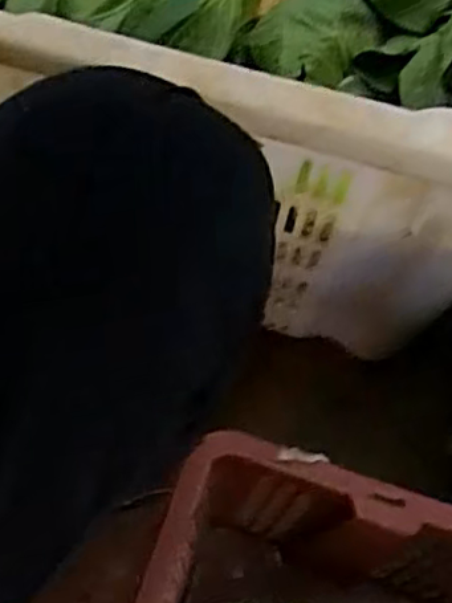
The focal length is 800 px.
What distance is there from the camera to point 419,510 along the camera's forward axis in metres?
0.45

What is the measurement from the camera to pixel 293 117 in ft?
1.25

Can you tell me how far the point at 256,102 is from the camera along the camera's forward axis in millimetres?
380

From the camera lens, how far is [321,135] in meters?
0.38

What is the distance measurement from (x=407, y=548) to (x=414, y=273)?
0.17 meters

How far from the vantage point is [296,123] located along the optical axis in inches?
15.02

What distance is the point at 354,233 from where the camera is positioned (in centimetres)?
49.4

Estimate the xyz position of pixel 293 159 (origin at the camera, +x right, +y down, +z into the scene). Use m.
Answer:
(0.035, -0.075, 0.436)

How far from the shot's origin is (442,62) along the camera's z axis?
1.546 feet

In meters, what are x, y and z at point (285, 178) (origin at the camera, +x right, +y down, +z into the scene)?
(0.032, -0.068, 0.454)

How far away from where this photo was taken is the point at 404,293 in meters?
0.56

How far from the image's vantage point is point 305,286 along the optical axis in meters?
0.59

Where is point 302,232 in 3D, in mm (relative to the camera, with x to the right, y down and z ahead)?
(47, -43, 512)
